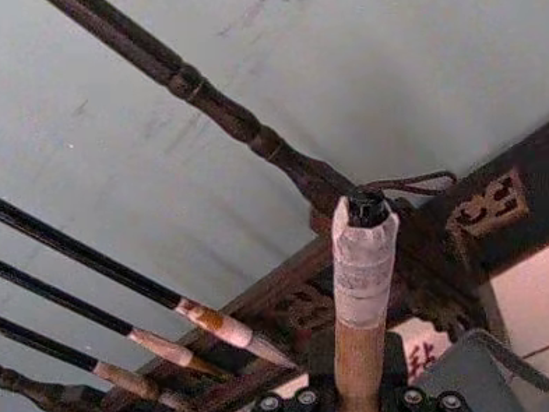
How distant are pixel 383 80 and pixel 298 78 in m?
0.053

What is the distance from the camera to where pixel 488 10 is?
0.293 m

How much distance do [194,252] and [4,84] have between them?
187 millimetres

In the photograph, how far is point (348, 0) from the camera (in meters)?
0.299

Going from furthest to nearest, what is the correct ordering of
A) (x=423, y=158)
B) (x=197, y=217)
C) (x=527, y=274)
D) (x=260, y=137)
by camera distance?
(x=197, y=217)
(x=423, y=158)
(x=527, y=274)
(x=260, y=137)

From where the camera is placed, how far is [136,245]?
18.37 inches

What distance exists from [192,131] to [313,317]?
0.152 m

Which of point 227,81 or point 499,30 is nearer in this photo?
point 499,30

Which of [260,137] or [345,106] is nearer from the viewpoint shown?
[260,137]

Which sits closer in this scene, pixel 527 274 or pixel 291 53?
pixel 527 274

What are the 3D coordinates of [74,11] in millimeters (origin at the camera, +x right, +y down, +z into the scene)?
(-69, -68, 195)

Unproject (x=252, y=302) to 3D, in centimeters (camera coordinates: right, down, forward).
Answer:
(-1.1, 5.1, 29.7)

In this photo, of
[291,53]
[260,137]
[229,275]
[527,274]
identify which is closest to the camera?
[260,137]

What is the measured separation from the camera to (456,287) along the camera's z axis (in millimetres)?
274

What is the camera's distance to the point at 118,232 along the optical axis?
0.457 m

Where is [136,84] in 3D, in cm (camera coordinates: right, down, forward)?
(-8.6, -7.7, 35.3)

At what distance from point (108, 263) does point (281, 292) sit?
3.39 inches

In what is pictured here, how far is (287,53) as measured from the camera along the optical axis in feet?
1.069

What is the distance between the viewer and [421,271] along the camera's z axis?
25.9 cm

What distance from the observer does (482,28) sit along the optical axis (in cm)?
30.1

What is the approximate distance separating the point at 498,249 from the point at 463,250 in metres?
0.026

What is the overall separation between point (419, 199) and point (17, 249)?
1.095ft

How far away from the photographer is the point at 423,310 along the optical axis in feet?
0.796
